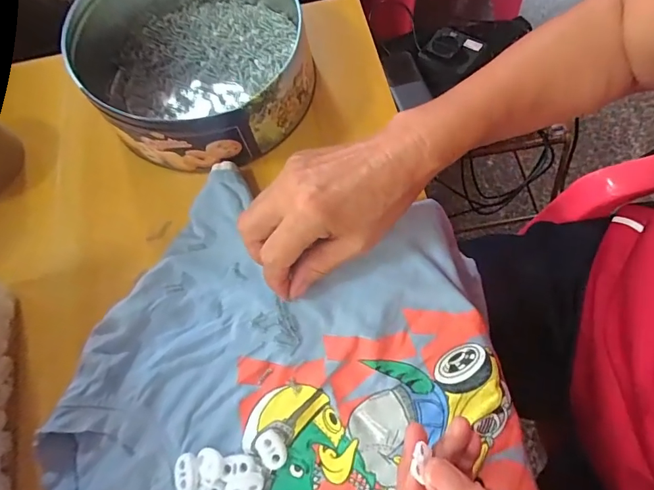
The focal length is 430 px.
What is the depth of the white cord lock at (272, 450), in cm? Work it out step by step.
Edge pixels: (263, 432), (280, 468)
Physical span ≈ 2.5 cm
Span in pixels = √((280 − 263)² + (468 − 432)²) = 40 px
Depth = focal length × physical span ÷ span in pixels = 430 × 2.5 ÷ 40 = 26.9 cm
